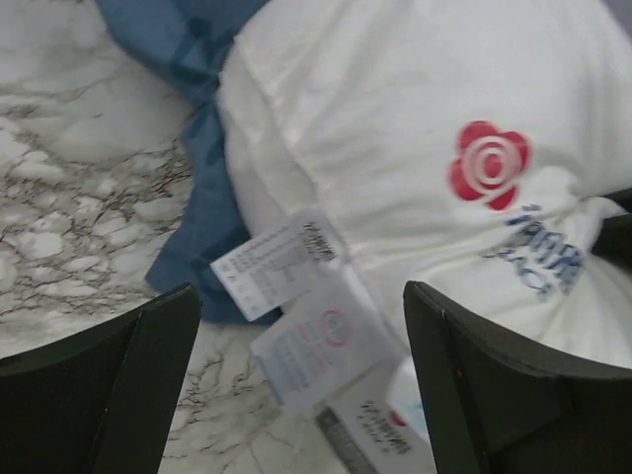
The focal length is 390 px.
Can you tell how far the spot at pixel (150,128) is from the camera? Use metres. 0.373 metres
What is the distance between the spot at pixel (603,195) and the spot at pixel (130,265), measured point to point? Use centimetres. 34.6 centimetres
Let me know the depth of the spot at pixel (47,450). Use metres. 0.066 metres
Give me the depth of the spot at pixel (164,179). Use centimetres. 36.0 centimetres
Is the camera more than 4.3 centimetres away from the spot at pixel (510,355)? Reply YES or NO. YES
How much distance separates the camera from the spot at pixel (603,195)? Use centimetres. 22.9 centimetres
